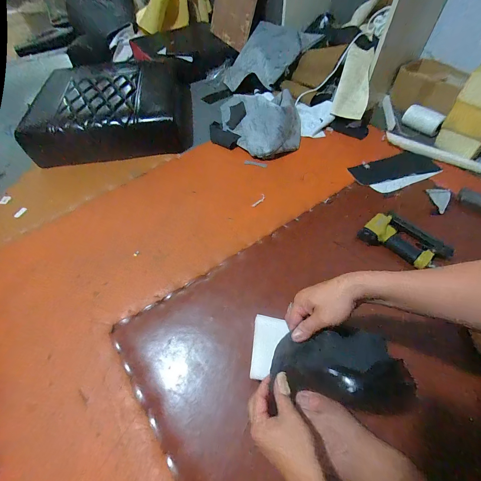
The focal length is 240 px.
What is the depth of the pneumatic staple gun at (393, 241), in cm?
64.2
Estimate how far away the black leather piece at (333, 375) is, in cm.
37.3
